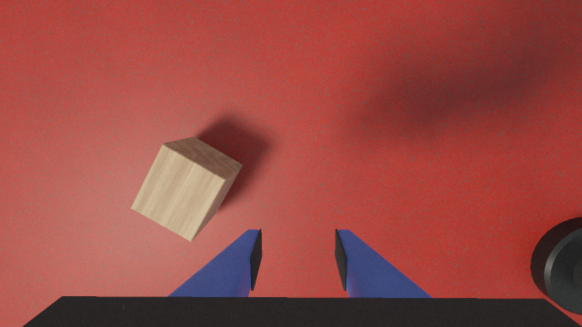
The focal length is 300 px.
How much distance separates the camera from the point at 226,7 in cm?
26.2

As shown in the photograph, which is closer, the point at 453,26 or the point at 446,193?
the point at 453,26

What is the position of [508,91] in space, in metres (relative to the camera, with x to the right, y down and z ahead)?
(0.191, -0.063, 0.263)

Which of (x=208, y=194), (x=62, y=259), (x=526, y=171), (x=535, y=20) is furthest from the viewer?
(x=62, y=259)

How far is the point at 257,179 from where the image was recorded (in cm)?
28.7

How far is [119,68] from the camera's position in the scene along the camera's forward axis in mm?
275

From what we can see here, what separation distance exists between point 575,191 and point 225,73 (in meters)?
0.34

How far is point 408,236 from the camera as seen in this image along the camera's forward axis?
0.951 ft

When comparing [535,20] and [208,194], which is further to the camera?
[535,20]

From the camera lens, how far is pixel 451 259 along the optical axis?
0.29 m

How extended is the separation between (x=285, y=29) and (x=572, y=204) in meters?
0.31

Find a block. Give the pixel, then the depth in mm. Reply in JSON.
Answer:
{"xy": [185, 186], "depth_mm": 225}

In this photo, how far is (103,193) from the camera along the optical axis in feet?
0.97

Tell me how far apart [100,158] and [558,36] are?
1.394ft

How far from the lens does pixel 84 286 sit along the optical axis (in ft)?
1.04

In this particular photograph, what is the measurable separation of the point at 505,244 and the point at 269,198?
0.753 feet

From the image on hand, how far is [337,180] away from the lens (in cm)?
28.4

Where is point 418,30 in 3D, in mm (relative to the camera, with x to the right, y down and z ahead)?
(110, -114, 258)
